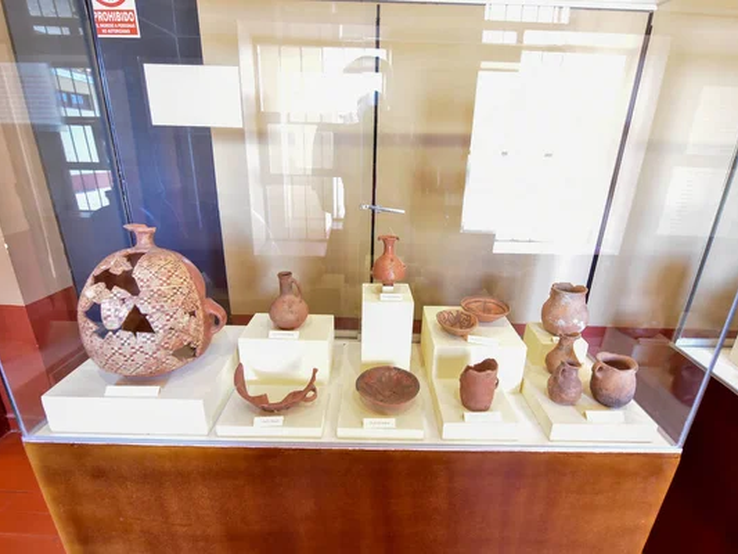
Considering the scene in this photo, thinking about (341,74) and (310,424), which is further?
(341,74)

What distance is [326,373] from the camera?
109 cm

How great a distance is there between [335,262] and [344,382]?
18.5 inches

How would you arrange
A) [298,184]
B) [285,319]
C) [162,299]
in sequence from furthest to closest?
[298,184] > [285,319] > [162,299]

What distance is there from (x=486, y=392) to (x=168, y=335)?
798 millimetres

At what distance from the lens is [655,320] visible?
1356 millimetres

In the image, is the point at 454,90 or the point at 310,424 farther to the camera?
the point at 454,90

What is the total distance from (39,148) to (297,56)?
1.01 meters

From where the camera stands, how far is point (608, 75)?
1188 millimetres

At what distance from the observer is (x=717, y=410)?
1.08 meters

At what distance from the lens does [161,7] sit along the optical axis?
112 centimetres

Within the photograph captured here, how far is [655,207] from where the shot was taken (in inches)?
51.1

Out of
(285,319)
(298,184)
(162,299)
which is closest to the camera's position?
(162,299)

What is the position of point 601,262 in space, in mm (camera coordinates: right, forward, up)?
(905, 1380, 56)

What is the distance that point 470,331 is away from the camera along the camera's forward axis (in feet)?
3.50

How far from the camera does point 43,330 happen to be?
56.4 inches

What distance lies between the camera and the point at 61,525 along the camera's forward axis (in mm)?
965

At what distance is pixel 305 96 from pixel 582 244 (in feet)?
3.74

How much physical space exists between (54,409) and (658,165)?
6.44ft

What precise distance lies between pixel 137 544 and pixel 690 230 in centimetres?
200

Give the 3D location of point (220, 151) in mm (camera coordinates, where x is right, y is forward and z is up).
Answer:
(-515, 1270, 437)

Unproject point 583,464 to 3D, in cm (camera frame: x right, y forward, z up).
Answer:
(53, 88, -47)

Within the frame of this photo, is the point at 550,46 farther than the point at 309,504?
Yes
